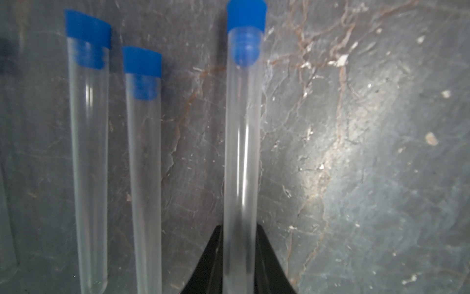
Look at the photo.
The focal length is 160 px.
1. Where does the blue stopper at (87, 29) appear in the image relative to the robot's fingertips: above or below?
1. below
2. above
2
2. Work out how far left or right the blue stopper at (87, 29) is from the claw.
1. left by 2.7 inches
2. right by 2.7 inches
1
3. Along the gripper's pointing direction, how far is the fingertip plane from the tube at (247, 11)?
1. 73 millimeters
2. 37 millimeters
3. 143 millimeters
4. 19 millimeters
4
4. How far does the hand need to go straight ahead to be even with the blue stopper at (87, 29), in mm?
27 millimeters
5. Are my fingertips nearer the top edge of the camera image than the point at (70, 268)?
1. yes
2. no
1
